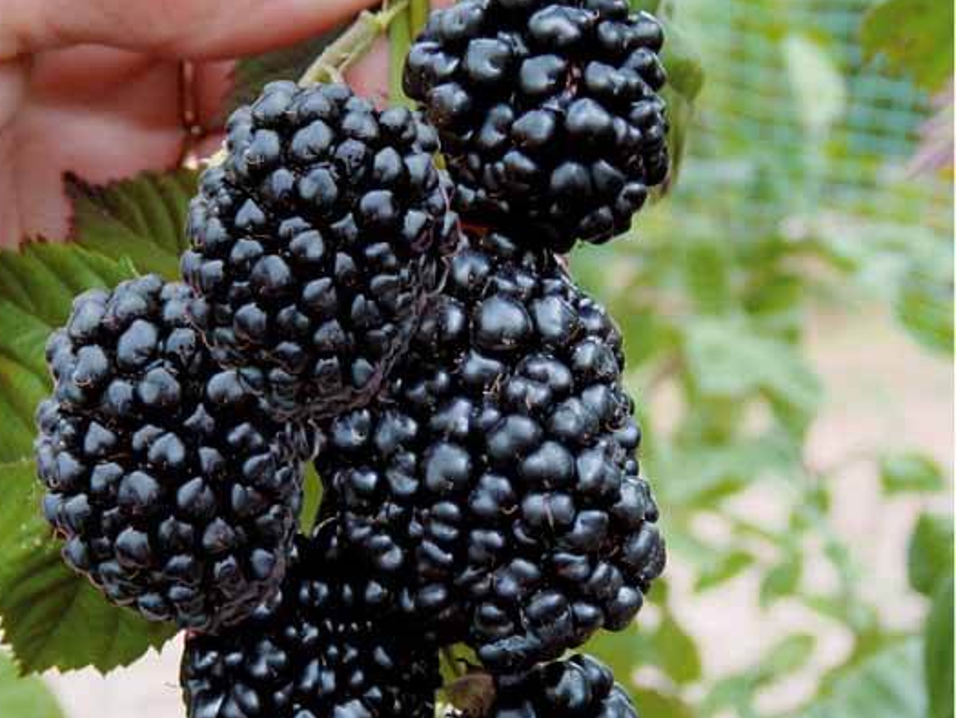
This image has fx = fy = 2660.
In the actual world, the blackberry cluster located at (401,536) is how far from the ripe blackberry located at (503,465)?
Approximately 15 mm.

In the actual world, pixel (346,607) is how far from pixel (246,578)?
Approximately 14 mm.

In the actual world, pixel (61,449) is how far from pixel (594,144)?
Approximately 73 mm.

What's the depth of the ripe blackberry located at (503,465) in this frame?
305 mm.

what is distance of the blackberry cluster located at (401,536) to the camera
The depth is 309 mm.

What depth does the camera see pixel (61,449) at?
Its depth is about 320 mm.

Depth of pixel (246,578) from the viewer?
315 mm or so.

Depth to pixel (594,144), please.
313 mm or so.

